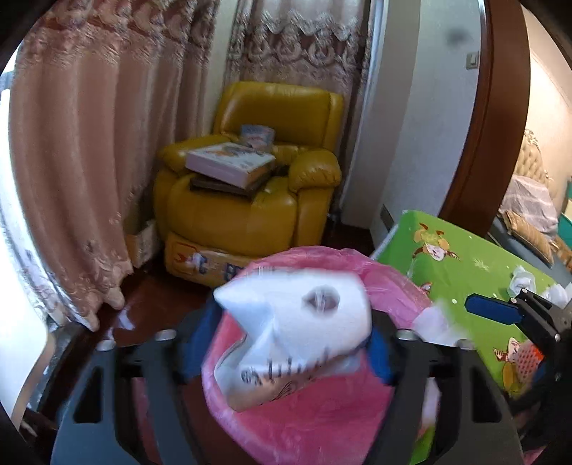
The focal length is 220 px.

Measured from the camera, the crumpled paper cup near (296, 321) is 0.077 m away.
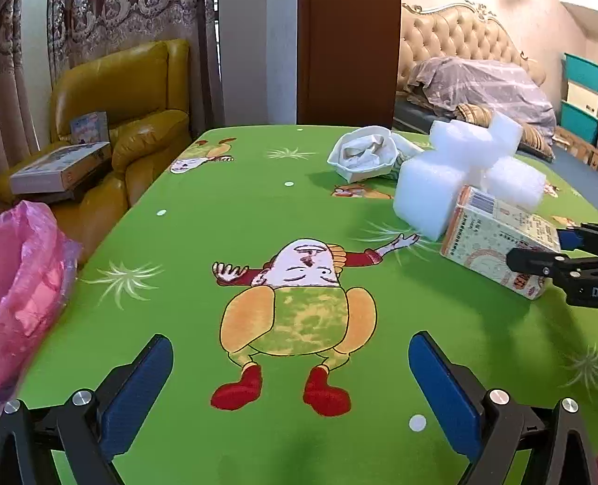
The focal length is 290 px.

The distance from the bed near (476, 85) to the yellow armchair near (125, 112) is 1.977 m.
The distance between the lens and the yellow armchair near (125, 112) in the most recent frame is 1.147 m.
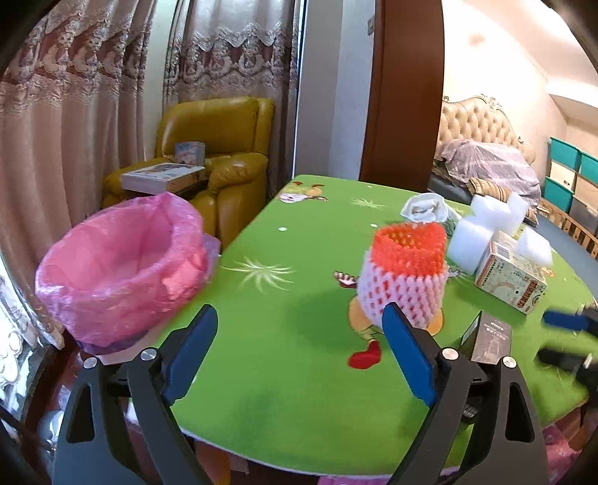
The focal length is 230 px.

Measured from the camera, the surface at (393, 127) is 0.672 m away.
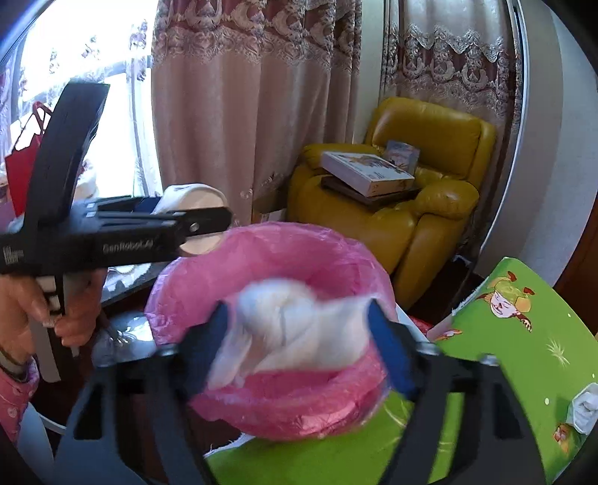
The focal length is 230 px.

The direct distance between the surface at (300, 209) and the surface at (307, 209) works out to 0.057 m.
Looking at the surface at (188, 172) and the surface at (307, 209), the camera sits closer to the surface at (188, 172).
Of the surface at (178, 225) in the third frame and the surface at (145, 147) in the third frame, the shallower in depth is the surface at (178, 225) in the third frame.
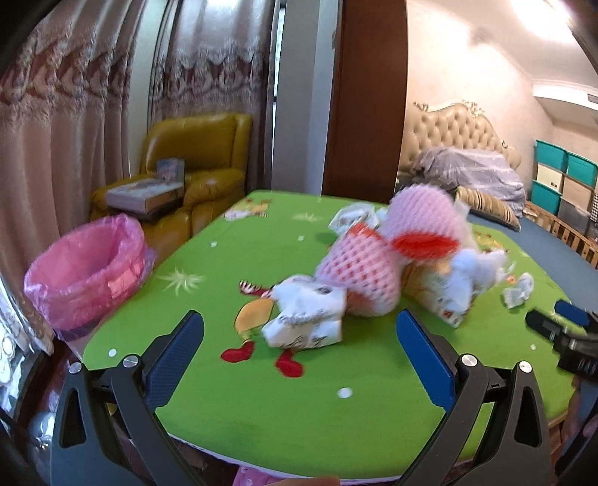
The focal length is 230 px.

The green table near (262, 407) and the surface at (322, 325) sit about 0.086 m from each other.
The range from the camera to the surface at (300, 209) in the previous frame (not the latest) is 1.139 m.
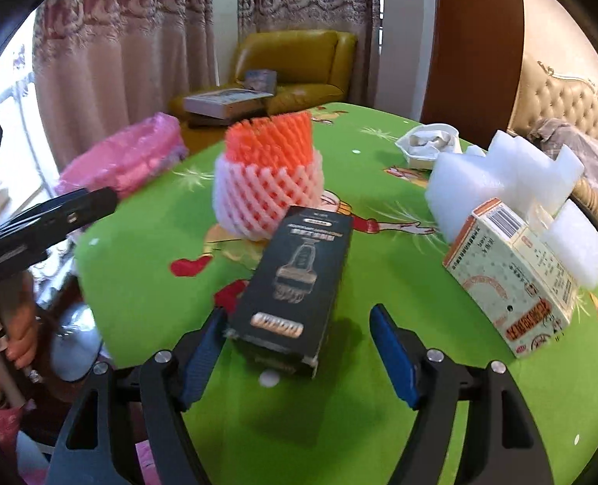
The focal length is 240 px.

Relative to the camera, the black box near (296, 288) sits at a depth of 0.102 m.
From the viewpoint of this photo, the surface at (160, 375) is 0.060 m away.
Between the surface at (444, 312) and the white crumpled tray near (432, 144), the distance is 0.190 m.
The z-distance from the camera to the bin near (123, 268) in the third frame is 0.310 m.
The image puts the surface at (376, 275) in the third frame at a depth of 0.173 m.
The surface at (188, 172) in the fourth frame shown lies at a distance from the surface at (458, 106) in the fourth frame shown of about 1.690 m.
